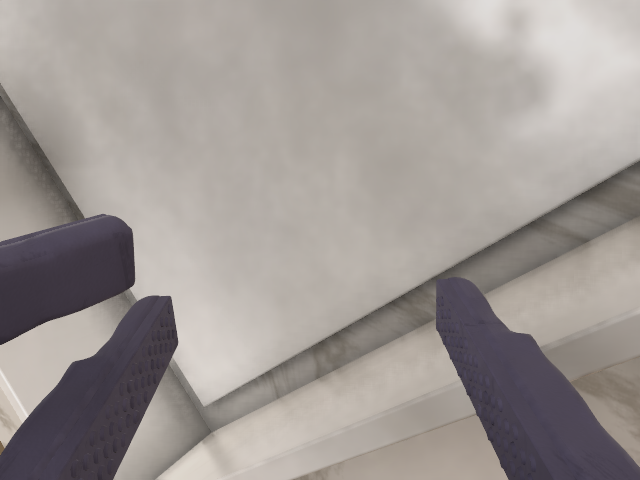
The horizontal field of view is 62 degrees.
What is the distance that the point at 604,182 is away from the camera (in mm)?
278

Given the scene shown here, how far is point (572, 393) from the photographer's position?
0.104 meters

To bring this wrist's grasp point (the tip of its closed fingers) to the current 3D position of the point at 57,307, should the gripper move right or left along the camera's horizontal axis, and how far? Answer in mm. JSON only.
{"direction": "left", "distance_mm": 50}

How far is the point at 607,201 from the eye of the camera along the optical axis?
0.917 ft

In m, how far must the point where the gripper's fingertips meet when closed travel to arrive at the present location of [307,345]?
0.240

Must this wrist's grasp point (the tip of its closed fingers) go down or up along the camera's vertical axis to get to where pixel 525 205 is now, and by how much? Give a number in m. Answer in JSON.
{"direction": "up", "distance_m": 0.041}

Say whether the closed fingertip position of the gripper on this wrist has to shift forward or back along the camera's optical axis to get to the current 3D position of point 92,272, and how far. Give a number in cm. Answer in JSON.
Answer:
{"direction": "back", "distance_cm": 5.1}

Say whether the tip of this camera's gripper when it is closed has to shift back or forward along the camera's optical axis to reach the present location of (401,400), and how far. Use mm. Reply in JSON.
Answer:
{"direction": "forward", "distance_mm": 62}

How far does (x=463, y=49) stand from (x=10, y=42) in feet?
1.361

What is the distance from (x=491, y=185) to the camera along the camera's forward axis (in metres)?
0.296

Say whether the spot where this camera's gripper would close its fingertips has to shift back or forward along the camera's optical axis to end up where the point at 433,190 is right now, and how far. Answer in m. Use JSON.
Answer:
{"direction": "forward", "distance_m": 0.148}

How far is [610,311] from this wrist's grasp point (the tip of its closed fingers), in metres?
0.101

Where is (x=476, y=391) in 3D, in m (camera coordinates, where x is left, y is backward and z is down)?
(-0.036, -0.123, 0.035)

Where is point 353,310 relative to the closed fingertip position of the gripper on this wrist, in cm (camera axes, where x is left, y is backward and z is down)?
(-2.7, -20.2, 2.6)

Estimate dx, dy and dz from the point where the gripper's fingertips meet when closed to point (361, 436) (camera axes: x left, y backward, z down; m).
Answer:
(-0.023, -0.073, 0.065)

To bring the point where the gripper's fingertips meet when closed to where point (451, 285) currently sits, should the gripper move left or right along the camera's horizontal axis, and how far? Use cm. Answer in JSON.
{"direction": "right", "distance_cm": 4.3}

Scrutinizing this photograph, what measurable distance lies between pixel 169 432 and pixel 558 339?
1.287 ft

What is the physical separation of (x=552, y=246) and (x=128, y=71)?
1.085ft

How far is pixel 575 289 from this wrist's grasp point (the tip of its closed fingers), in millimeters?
124

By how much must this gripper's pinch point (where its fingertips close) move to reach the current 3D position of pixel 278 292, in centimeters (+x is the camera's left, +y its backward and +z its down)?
(2.6, -23.3, 1.7)
